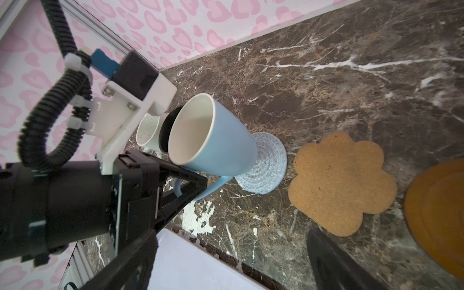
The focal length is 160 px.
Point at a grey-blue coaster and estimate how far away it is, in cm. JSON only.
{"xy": [261, 179], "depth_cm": 27.6}
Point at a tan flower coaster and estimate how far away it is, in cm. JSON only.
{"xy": [342, 185], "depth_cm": 21.0}
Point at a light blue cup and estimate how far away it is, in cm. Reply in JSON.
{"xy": [211, 144], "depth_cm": 16.4}
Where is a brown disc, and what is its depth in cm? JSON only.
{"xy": [421, 204], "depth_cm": 16.5}
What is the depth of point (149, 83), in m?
0.138
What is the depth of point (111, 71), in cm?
12.5
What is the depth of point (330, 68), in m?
0.277
